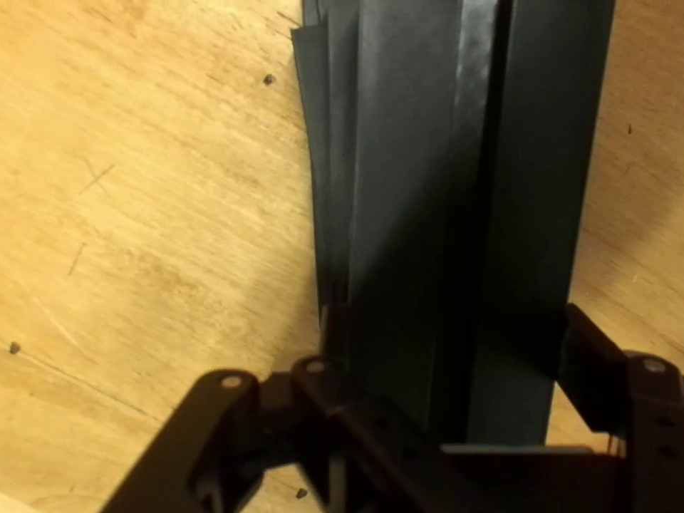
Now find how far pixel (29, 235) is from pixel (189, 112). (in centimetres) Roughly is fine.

9 cm

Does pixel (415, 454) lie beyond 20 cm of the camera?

no

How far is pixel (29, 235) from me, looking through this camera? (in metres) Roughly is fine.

0.23 m

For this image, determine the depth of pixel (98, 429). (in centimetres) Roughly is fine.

25 cm

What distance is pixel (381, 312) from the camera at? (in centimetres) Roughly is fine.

14 cm

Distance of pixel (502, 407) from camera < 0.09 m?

no

